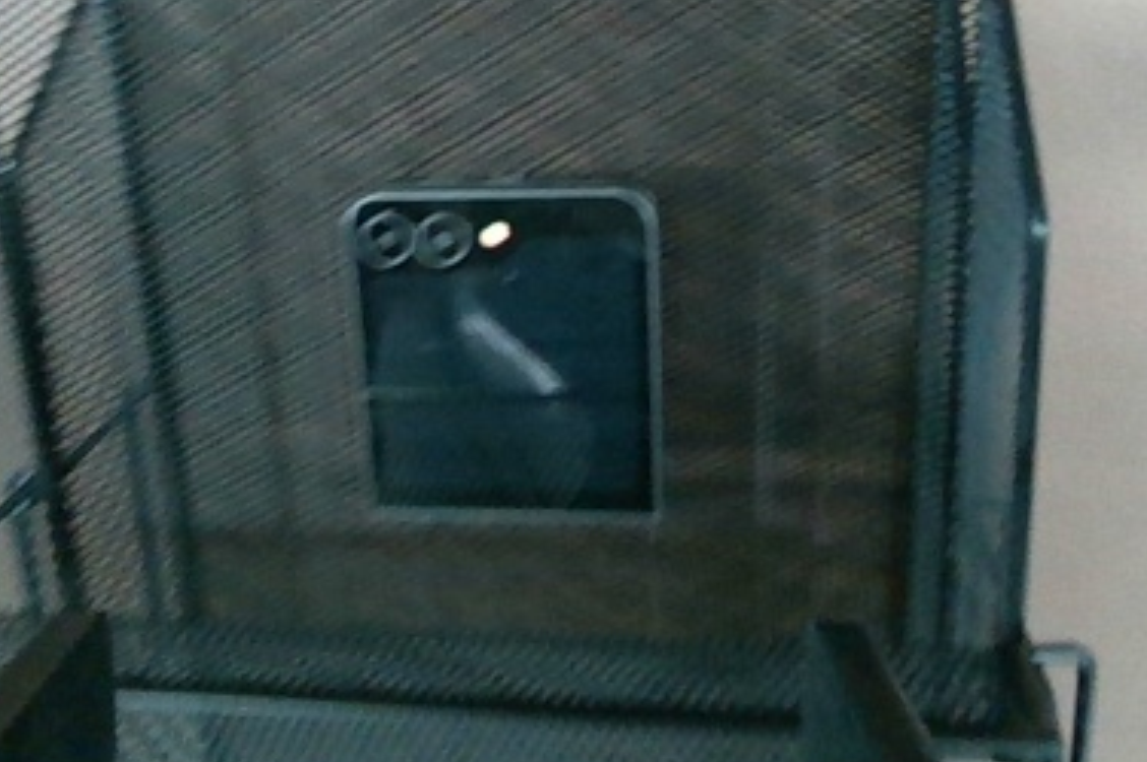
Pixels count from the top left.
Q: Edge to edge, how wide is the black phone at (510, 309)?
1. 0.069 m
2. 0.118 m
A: 1
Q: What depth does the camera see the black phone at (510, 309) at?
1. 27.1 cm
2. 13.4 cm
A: 1
